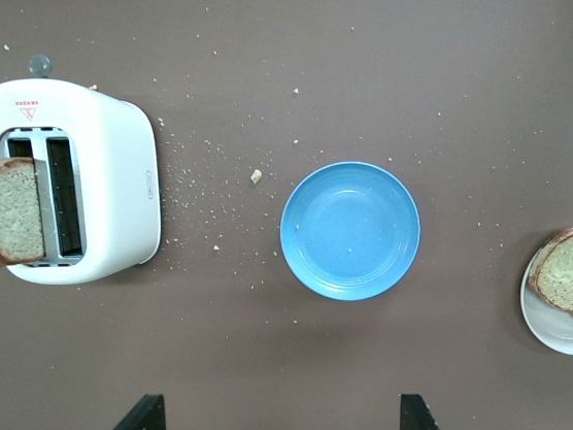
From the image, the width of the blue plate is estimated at 197 millimeters.
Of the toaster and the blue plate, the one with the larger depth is the blue plate.
